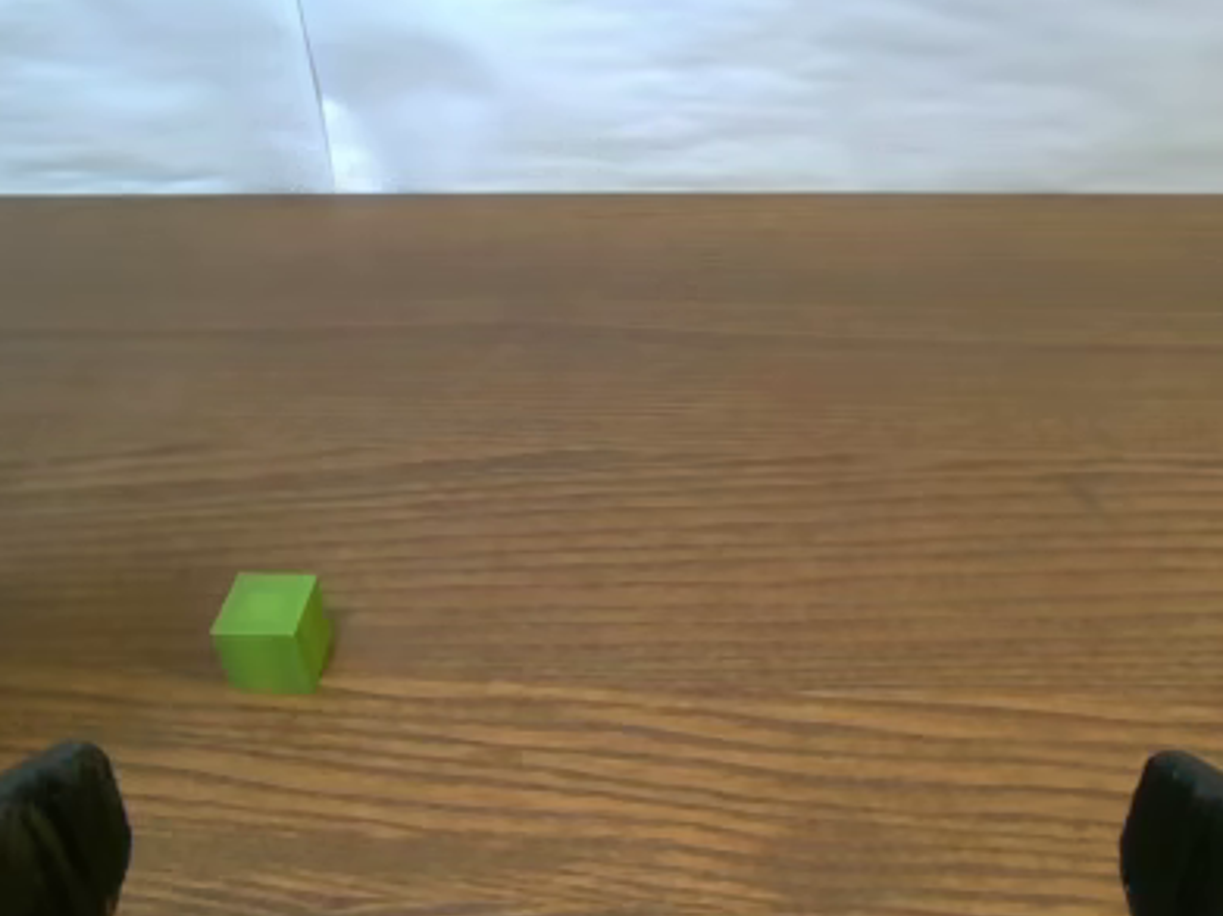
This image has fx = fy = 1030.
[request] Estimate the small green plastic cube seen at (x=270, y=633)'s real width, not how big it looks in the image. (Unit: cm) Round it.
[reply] ~3cm
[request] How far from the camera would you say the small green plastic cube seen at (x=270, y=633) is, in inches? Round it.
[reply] ~12in
